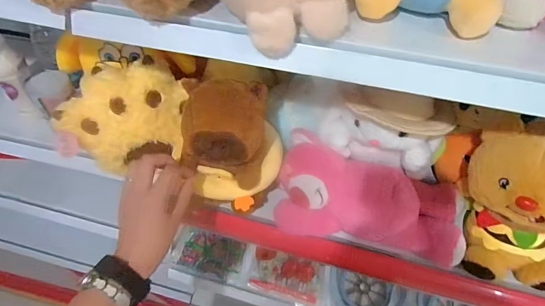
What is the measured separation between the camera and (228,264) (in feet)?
2.708

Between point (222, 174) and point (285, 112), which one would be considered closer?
point (222, 174)

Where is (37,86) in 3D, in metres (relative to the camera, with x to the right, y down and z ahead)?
(-0.388, -0.109, 0.590)

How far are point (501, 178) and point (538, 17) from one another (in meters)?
0.181

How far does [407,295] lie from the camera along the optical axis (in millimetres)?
784

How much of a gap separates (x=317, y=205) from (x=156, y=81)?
301 mm

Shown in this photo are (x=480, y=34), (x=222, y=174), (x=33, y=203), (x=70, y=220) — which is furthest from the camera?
(x=70, y=220)

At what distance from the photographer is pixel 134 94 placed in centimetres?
52.8

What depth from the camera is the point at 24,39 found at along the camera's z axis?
62.4 cm

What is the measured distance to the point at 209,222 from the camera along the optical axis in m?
0.585

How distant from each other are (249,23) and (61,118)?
0.333 meters

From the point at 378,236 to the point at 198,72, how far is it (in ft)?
1.309

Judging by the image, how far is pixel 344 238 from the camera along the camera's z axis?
51.7cm

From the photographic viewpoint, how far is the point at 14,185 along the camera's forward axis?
2.985ft

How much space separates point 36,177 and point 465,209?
38.57 inches

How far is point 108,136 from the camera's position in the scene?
1.720 feet

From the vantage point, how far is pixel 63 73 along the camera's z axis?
614 millimetres

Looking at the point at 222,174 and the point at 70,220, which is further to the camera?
the point at 70,220

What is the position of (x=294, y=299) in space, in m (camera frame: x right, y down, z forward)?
(0.048, 0.322, 0.783)

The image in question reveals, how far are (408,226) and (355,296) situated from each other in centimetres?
35.9

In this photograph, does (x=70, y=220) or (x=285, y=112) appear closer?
(x=285, y=112)

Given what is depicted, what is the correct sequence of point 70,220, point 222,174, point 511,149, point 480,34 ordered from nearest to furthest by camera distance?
1. point 480,34
2. point 511,149
3. point 222,174
4. point 70,220

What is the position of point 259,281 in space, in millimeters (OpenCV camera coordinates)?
(-30, 291, 806)
